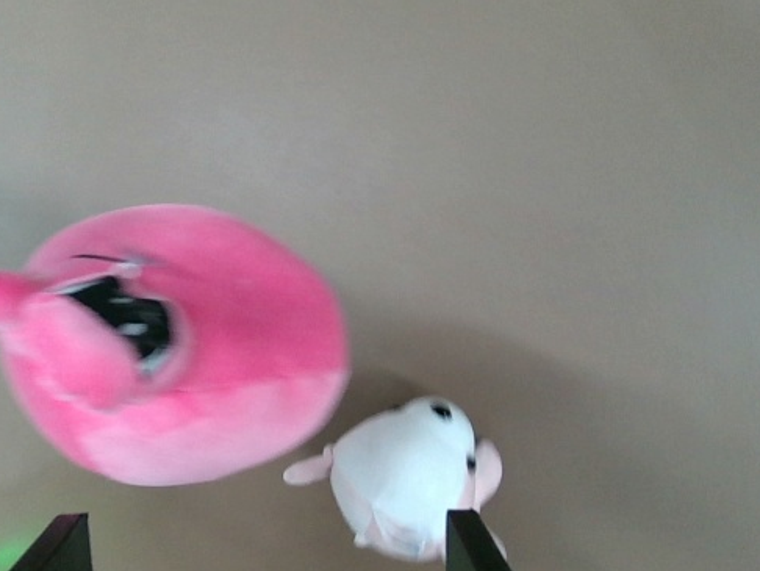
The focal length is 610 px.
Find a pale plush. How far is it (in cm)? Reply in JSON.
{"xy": [407, 477], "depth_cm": 39.5}
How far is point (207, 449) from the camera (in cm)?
33.8
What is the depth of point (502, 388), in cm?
52.6
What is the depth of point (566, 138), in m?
0.507
